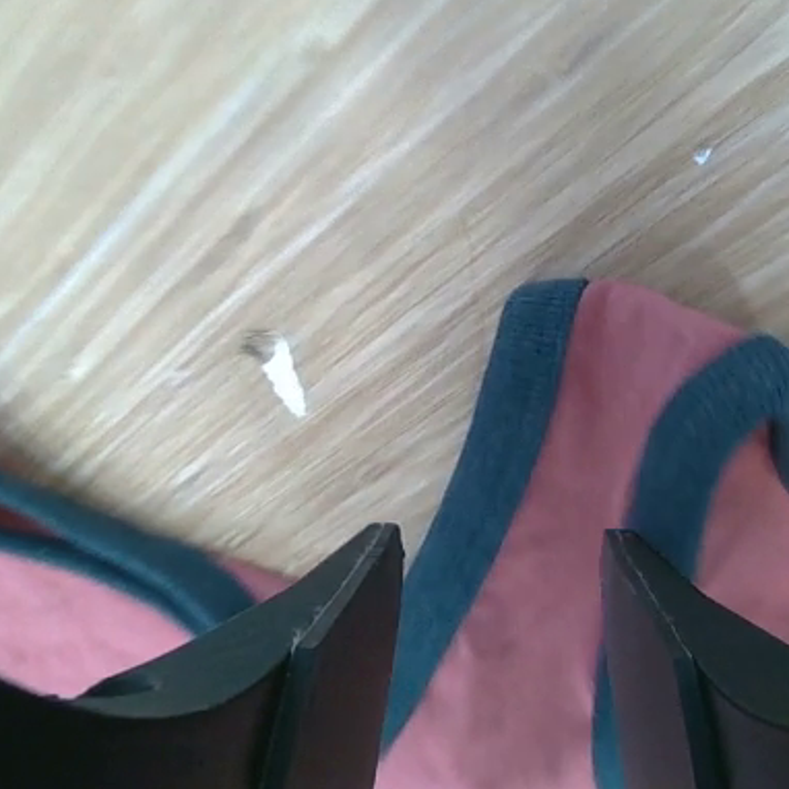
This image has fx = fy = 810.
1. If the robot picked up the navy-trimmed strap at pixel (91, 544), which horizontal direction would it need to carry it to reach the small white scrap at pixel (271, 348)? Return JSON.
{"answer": "right"}
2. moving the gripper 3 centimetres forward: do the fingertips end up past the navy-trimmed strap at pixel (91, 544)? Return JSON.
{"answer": false}
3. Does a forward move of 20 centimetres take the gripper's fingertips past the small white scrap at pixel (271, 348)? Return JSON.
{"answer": true}
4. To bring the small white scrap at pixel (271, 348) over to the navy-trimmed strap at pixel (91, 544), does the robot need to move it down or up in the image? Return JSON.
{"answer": "down"}
